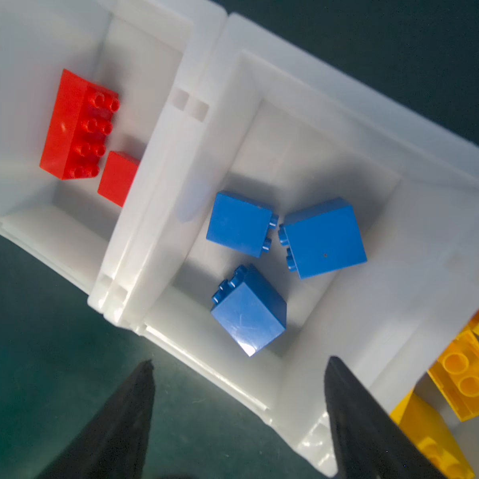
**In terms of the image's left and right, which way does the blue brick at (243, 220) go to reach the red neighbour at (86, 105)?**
Left

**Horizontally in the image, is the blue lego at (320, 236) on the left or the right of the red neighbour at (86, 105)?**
Right

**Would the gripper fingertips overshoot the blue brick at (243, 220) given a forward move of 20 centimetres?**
Yes

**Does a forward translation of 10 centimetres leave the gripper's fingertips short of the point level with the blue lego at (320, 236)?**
No

